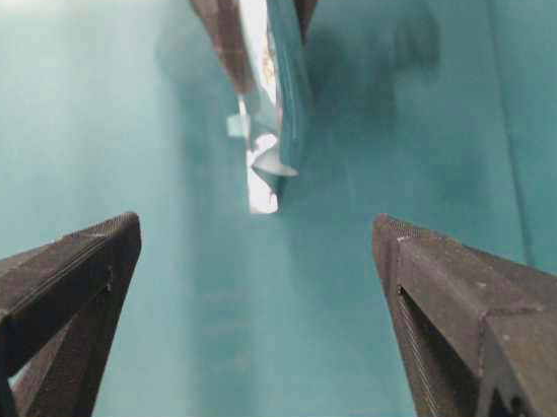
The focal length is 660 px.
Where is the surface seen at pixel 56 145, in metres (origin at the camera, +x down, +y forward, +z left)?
(-0.036, 0.371, 0.126)

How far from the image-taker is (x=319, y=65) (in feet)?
1.273

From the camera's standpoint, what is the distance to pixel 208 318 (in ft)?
1.190

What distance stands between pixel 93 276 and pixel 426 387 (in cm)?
6.5

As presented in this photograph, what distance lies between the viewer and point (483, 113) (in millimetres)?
391

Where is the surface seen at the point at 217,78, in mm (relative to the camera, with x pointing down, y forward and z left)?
(-76, 383, 35)

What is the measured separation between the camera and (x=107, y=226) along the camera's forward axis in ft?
0.453

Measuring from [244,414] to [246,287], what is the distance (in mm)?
68

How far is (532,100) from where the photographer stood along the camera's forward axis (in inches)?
15.54

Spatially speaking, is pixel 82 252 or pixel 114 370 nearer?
pixel 82 252

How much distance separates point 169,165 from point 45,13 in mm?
117

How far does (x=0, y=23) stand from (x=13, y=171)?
0.089 m

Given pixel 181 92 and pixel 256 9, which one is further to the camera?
pixel 181 92

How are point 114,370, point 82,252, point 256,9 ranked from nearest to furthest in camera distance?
point 82,252, point 256,9, point 114,370

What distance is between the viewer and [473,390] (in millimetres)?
117

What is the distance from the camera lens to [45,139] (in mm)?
371

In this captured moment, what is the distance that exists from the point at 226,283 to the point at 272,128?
127mm

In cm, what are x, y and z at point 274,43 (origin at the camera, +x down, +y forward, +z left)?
(-6.3, 25.1, 0.2)

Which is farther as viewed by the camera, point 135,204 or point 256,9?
point 135,204

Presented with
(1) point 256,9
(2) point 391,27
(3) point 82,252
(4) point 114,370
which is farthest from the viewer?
(2) point 391,27

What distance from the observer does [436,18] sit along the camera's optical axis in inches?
15.65

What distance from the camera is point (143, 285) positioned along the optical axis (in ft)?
1.190

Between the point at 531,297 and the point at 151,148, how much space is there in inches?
11.90
